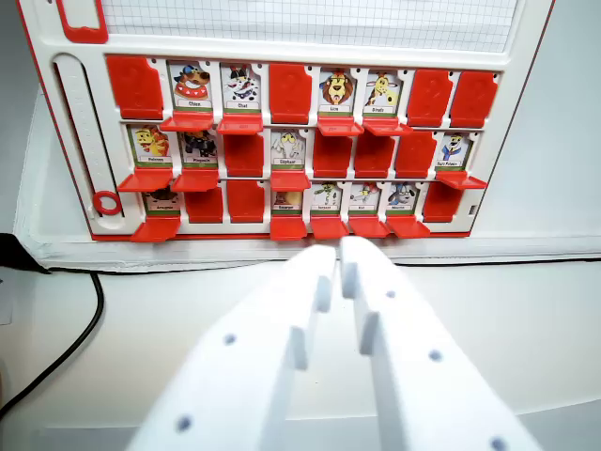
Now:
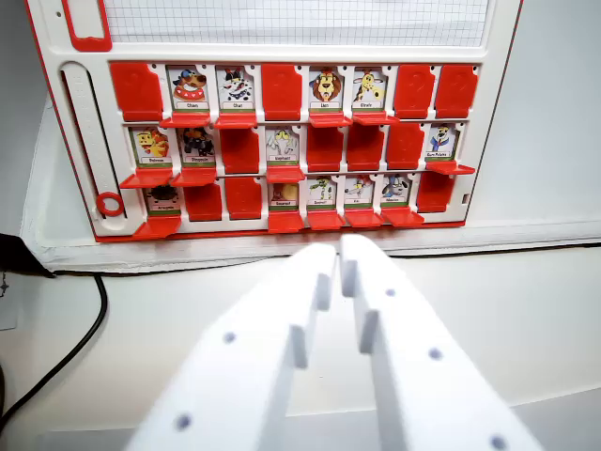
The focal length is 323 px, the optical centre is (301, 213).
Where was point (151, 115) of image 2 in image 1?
[151, 113]
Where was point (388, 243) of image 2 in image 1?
[391, 251]
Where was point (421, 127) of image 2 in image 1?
[433, 135]
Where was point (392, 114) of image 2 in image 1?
[404, 121]
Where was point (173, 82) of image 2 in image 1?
[174, 78]
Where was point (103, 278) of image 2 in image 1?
[100, 276]
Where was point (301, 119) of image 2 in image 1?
[309, 123]
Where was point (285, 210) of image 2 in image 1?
[287, 215]
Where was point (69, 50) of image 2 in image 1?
[62, 40]
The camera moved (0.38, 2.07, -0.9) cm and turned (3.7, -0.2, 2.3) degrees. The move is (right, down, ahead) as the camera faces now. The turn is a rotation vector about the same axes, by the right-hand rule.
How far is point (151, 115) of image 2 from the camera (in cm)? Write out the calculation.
Match in image 1: (151, 113)
Lens distortion: small
Corrected for the turn = (151, 113) rotated by (-3.7, 0.2, -2.3) degrees = (151, 141)
Disparity in y = 141 - 115 = 26 px
Pixels from centre = 141 - 213 = -72 px
Depth = (focal length * move down - pixels from centre * move ahead) / disparity = (323 * 2.07 - (-72) * (-0.9)) / 26 = (668.61 - 64.8) / 26 = 603.81 / 26 = 23.2 cm
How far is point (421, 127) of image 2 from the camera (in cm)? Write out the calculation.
Match in image 1: (433, 135)
Lens distortion: small
Corrected for the turn = (433, 135) rotated by (-3.7, 0.2, -2.3) degrees = (430, 152)
Disparity in y = 152 - 127 = 25 px
Pixels from centre = 152 - 213 = -61 px
Depth = (focal length * move down - pixels from centre * move ahead) / disparity = (323 * 2.07 - (-61) * (-0.9)) / 25 = (668.61 - 54.9) / 25 = 613.71 / 25 = 24.5 cm
